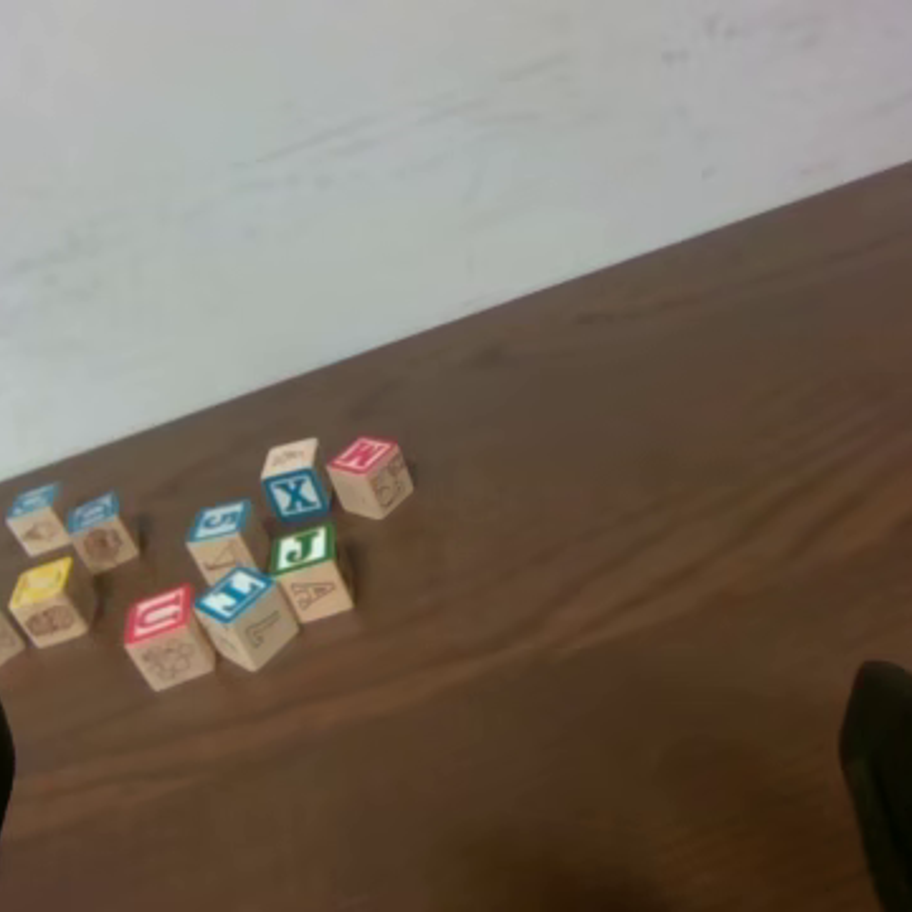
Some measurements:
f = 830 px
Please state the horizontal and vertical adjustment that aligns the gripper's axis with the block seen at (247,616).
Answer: Left: 7.2 cm, then down: 14.0 cm
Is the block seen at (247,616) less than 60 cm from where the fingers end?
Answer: Yes
